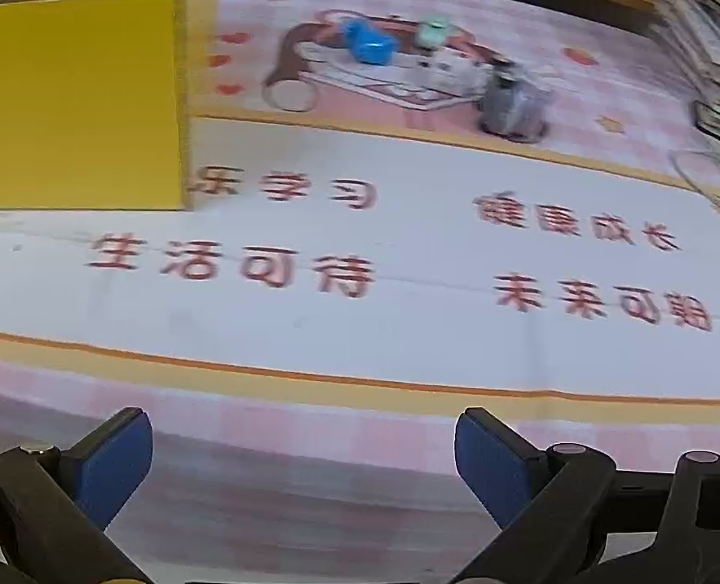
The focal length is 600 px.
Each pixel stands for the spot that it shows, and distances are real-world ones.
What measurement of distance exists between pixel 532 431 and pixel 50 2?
0.271m

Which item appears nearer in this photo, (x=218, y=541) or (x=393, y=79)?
(x=218, y=541)

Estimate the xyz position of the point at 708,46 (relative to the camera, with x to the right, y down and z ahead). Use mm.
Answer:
(360, -242, 507)

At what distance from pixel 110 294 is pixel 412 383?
14.1cm

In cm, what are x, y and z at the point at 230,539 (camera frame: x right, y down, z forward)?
(-5.5, 11.0, 25.0)

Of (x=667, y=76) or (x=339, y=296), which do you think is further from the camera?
(x=667, y=76)

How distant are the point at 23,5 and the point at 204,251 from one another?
145 mm

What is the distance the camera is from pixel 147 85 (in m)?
0.248

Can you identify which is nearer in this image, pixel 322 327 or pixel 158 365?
pixel 158 365

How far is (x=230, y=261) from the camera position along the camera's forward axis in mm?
287

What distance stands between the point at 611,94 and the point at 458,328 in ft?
1.138

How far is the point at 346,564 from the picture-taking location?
0.253m

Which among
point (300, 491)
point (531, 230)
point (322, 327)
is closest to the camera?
point (300, 491)

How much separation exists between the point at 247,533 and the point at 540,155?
30.3 centimetres

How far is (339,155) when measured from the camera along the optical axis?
0.362m

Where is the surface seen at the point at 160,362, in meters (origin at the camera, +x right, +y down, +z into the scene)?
(-0.082, 0.030, 0.242)

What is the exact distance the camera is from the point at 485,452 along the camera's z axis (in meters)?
0.117

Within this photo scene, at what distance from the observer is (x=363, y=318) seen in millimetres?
277

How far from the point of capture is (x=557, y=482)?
8.5 centimetres

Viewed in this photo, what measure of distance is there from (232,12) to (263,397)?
40.2 cm

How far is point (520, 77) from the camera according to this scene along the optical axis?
393mm

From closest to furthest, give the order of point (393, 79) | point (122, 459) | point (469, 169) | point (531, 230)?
point (122, 459), point (531, 230), point (469, 169), point (393, 79)

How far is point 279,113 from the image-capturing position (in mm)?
386
